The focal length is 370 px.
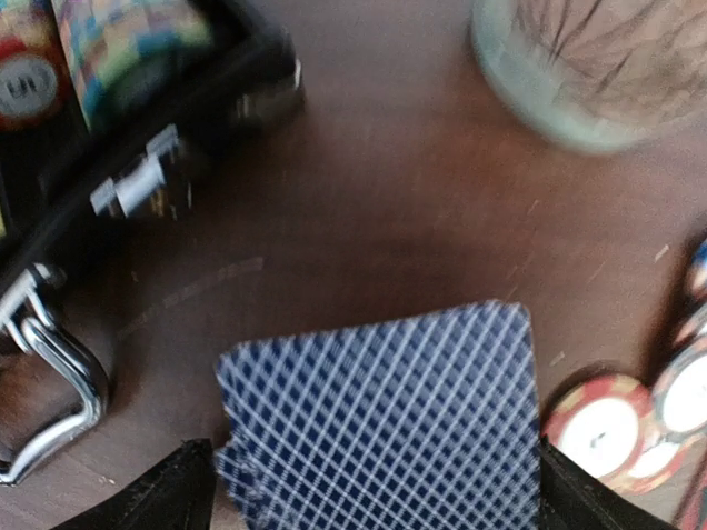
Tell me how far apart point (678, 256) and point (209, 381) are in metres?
0.157

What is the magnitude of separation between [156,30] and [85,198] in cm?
4.1

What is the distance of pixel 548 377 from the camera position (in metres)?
0.094

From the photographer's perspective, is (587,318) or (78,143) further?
(587,318)

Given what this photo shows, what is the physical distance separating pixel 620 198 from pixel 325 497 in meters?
0.118

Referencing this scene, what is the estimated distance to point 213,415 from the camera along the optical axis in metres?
0.098

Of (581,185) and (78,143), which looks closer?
(78,143)

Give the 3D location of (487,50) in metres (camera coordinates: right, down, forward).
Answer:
(0.039, -0.063, 0.093)

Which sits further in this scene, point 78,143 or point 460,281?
point 460,281

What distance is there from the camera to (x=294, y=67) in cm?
8.2

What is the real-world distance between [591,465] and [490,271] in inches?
2.76

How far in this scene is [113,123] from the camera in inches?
2.68

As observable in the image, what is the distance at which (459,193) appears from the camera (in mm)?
99

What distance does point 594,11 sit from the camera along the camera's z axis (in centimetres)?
4.8

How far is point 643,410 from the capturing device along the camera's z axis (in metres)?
0.085

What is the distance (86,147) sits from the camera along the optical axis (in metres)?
0.067

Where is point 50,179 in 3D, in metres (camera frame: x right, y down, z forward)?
(-0.070, -0.020, 0.066)

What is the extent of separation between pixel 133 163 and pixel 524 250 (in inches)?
4.00

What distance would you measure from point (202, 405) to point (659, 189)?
0.534 feet

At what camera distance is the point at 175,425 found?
0.099 metres

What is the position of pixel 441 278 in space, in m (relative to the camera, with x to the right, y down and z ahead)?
(0.024, 0.004, 0.098)
